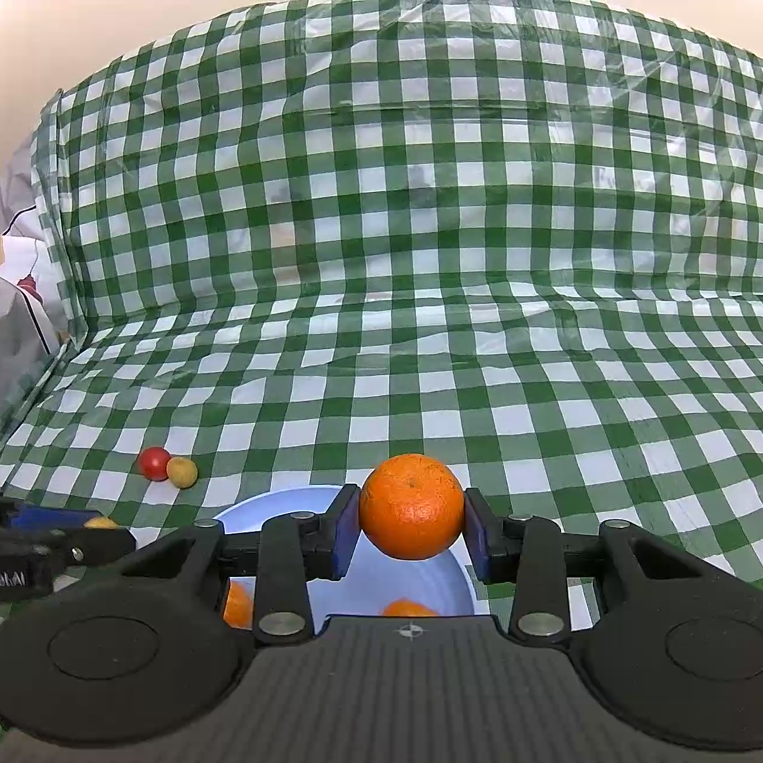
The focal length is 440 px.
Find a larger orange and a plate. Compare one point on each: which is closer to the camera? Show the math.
Larger orange: at (411, 507), depth ~ 11.9 cm
Plate: at (375, 581), depth ~ 25.9 cm
Compare the depths: 11.9 < 25.9
Answer: larger orange
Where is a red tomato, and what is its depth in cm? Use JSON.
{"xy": [153, 459], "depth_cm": 33.1}
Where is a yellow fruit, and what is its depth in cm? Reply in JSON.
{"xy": [182, 472], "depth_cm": 32.7}
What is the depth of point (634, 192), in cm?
49.4
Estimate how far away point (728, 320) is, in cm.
47.8
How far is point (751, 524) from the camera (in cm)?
25.6
